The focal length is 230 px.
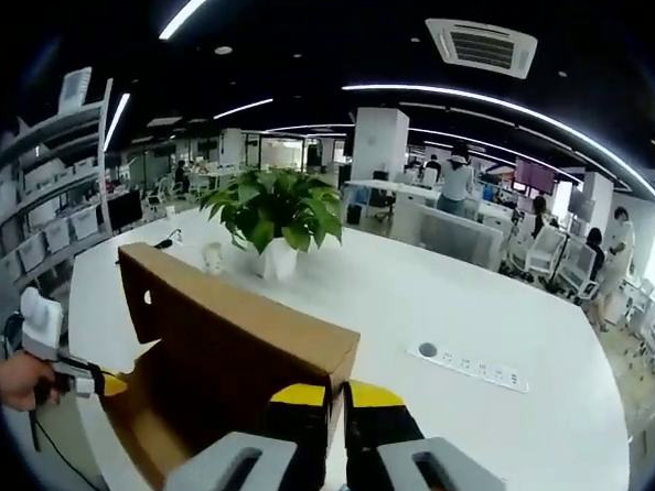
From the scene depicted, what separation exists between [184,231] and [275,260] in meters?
0.714

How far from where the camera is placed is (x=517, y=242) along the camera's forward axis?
2013 millimetres

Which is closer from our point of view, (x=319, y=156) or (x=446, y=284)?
(x=446, y=284)

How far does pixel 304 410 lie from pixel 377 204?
4.512 meters

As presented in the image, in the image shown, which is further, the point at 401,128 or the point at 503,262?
the point at 401,128

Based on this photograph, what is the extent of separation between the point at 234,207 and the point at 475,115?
550.4 centimetres

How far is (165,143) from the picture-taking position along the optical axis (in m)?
4.438

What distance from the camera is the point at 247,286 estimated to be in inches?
23.42

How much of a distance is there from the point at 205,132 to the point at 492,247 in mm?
6676

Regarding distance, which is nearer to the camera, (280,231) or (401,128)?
(280,231)

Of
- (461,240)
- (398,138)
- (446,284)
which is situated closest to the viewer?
(446,284)

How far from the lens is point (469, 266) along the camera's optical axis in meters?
0.813

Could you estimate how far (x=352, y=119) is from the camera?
17.261ft

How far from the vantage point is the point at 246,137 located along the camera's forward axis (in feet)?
18.626

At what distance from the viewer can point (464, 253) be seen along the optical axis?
3.004ft

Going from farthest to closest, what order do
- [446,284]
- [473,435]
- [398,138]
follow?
[398,138]
[446,284]
[473,435]

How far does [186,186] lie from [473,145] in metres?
7.143

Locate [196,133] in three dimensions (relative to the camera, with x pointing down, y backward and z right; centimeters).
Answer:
(-308.2, -498.9, -345.9)

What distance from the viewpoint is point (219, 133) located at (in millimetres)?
5455

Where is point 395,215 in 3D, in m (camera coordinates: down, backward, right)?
(-0.442, -3.193, 0.954)

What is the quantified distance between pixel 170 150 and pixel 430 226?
621.2cm

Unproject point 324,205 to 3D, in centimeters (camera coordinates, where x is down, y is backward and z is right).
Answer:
(-10.1, -57.9, -0.7)

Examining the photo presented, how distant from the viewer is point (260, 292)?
577mm
